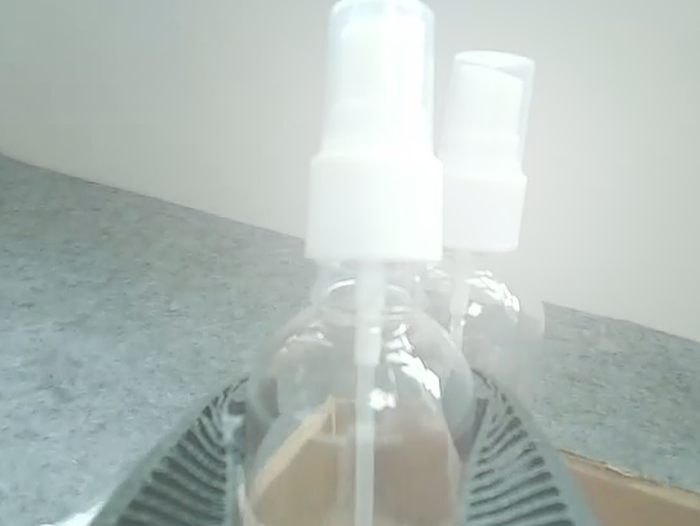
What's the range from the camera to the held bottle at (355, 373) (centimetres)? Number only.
10.1

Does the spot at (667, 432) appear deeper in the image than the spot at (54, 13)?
no

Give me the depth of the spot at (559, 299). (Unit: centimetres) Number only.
32.7

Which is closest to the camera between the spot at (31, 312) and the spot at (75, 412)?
spot at (75, 412)

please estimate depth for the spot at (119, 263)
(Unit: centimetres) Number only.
35.0

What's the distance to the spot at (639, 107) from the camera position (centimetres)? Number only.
27.6

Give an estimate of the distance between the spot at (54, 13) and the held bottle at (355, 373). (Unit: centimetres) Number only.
46.5

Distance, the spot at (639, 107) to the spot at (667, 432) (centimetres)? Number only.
15.1

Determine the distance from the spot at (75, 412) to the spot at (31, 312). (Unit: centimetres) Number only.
9.1

